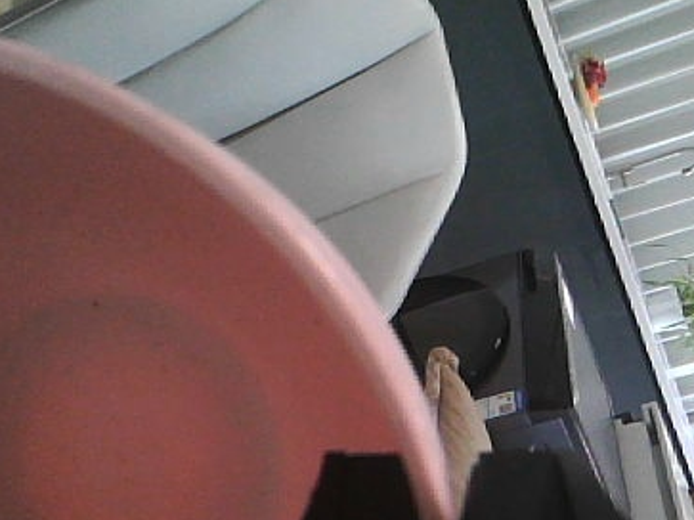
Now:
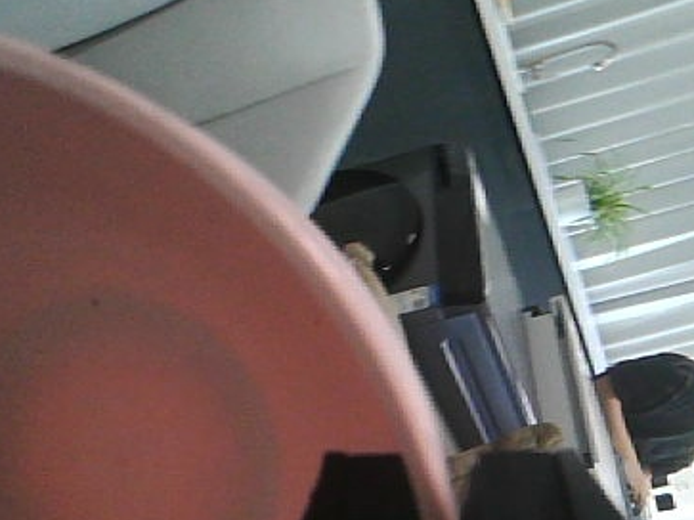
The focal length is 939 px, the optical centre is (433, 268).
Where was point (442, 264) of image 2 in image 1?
[529, 369]
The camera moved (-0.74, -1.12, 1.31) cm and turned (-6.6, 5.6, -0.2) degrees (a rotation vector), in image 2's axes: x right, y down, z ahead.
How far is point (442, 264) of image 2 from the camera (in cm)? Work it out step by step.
Match in image 1: (529, 369)
Lens distortion: small
Without the rotation = (529, 369) rotated by (6.6, -5.6, 0.2) degrees = (436, 260)
Parallax in x = 436 − 442 = -6 px, too small to triangulate
Depth ≈ 189.8 cm
